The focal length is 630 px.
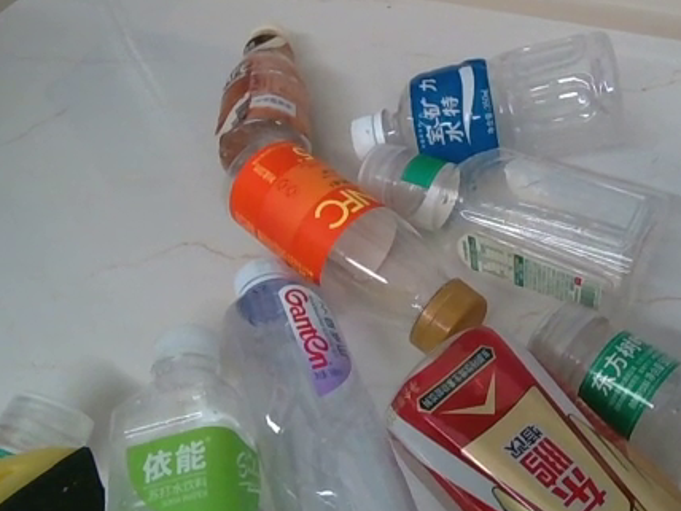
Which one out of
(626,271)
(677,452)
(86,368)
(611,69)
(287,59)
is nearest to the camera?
(677,452)

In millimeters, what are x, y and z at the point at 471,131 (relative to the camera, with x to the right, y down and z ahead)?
(75, -71, 351)

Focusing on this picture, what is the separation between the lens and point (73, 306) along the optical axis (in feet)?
1.309

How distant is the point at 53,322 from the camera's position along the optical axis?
1.295 feet

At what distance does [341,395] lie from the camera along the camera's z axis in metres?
0.268

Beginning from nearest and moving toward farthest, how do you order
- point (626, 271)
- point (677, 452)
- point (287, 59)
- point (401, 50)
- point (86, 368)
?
point (677, 452) < point (626, 271) < point (86, 368) < point (287, 59) < point (401, 50)

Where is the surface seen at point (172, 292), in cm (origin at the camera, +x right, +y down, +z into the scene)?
(-10.1, 2.2, 38.9)

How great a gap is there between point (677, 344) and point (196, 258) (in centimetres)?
28.0

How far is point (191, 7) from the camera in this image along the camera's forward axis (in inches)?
23.44

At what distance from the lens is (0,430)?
30.1cm

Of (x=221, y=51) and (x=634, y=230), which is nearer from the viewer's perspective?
(x=634, y=230)

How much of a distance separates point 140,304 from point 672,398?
0.295m

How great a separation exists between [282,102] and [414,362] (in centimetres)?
17.6

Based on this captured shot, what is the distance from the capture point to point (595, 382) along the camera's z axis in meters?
0.250

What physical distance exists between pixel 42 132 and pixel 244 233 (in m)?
0.228

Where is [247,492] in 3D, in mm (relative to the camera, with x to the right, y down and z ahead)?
(-38, 97, 258)

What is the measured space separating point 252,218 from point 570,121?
184 mm

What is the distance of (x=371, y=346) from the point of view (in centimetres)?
33.4

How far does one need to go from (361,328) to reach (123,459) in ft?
0.441

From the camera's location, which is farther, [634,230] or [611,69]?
[611,69]

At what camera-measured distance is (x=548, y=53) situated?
0.343m

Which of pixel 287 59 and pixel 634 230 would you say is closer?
pixel 634 230

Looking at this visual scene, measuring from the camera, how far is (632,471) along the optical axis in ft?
0.688
